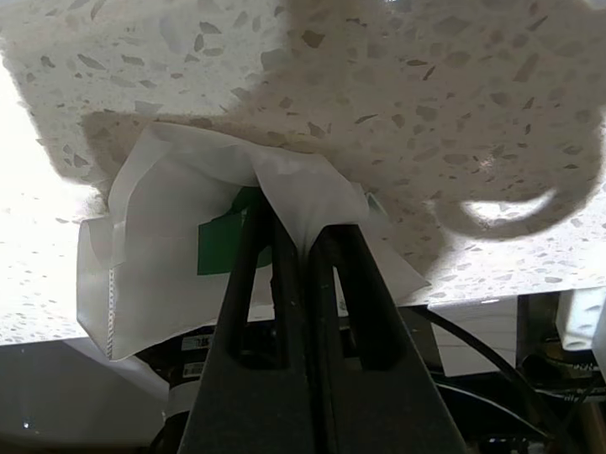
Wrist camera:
Looking at this photo, what's the depth of the crumpled packet located at (165, 238) (cm)? Answer in a sentence.
The camera's distance to the crumpled packet located at (165, 238) comes out to 12.8 cm.
Is the point at (576, 73) less than 7 cm from the camera?
no
Quick one: depth of the point at (403, 249) (cm)? Answer in a sentence.
The distance from the camera to the point at (403, 249) is 15.4 cm.
What is the direct line distance between the crumpled packet located at (165, 238) and the point at (561, 41) (cm)? Answer in a sentence.
As the crow flies, the crumpled packet located at (165, 238) to the point at (561, 41) is 8.9 cm.
